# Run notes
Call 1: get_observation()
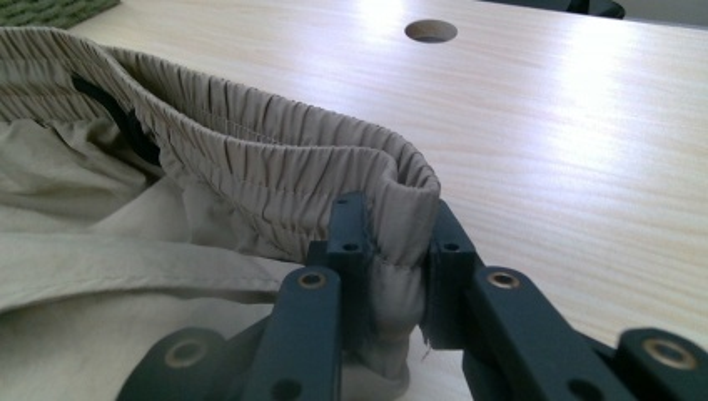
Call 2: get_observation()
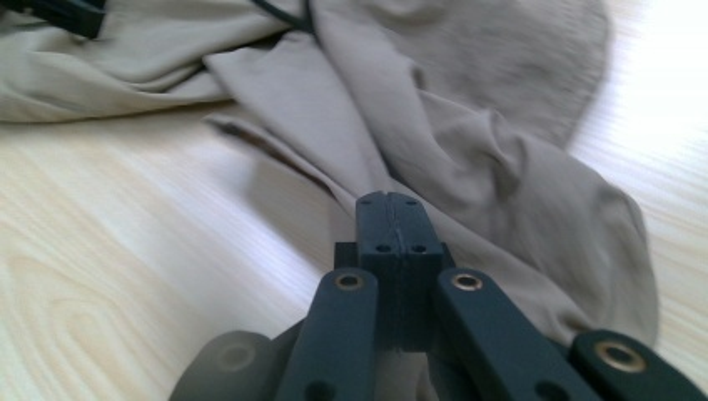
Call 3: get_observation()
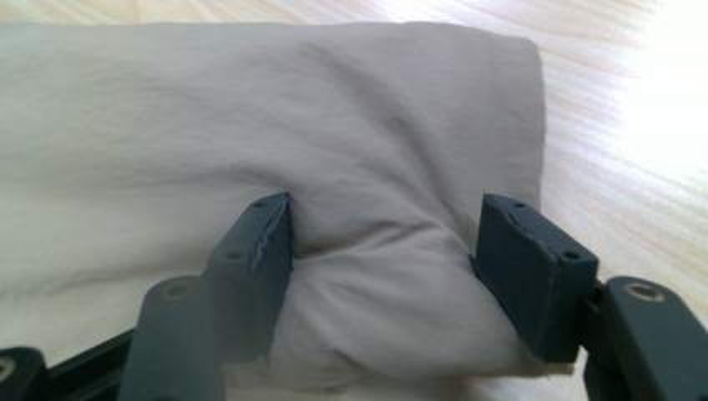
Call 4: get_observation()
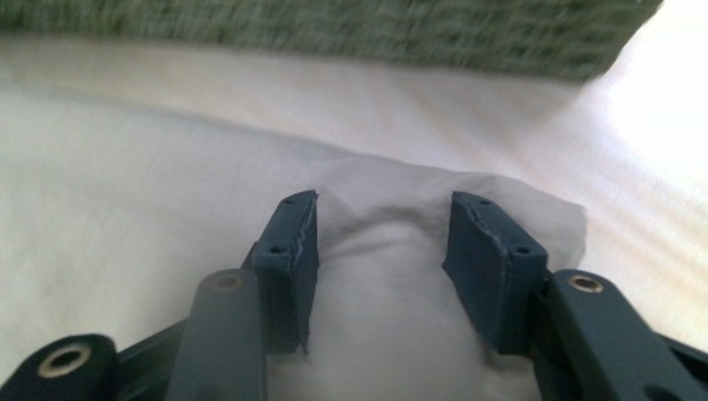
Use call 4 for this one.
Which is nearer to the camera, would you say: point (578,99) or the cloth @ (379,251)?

That would be the cloth @ (379,251).

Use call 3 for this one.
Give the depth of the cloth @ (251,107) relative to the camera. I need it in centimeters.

The depth is 13.2 cm.

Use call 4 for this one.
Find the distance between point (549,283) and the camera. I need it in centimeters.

I'd estimate 7.0 cm.

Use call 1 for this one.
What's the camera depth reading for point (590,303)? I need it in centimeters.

16.6 cm, roughly.

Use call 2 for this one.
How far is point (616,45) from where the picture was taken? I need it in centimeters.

Close to 24.7 cm.

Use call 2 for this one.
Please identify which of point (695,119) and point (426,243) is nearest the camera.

Point (426,243), by the look of it.

